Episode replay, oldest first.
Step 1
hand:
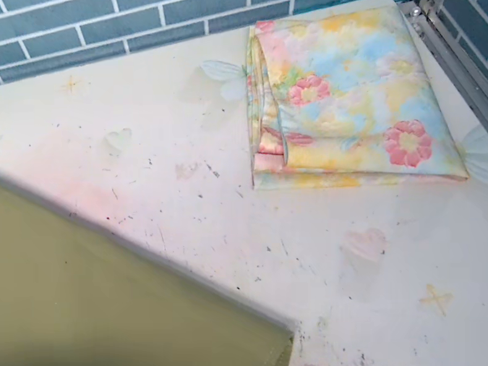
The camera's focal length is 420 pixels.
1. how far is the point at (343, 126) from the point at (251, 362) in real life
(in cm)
The distance from the point at (251, 362) to the point at (343, 126) is 25.9 centimetres.
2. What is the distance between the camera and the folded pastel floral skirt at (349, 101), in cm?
Measured from the camera, the folded pastel floral skirt at (349, 101) is 52.1 centimetres away.
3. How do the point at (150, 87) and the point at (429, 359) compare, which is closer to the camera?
Between the point at (150, 87) and the point at (429, 359), the one more in the foreground is the point at (429, 359).
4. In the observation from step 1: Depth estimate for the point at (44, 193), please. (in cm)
The z-distance from the camera to the point at (44, 193) is 47.6 centimetres.
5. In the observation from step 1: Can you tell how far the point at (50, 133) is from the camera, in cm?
By my estimate, the point at (50, 133) is 52.8 centimetres from the camera.
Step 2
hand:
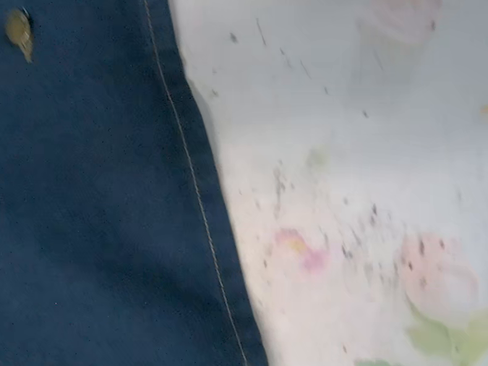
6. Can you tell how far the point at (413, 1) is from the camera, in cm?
In this image, the depth of the point at (413, 1) is roughly 25.7 centimetres.
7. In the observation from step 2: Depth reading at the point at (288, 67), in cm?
Along the camera's viewing axis, the point at (288, 67) is 24.7 centimetres out.
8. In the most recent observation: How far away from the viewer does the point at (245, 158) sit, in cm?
The camera's distance to the point at (245, 158) comes out to 24.2 centimetres.
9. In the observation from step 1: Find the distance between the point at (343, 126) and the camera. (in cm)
Looking through the camera, the point at (343, 126) is about 50.2 centimetres away.
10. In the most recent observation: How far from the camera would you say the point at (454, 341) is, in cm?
Relative to the camera, the point at (454, 341) sits at a depth of 24.7 centimetres.
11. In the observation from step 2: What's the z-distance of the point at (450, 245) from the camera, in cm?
By my estimate, the point at (450, 245) is 25.1 centimetres from the camera.
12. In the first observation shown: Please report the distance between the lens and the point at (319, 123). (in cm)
The camera's distance to the point at (319, 123) comes out to 50.9 centimetres.
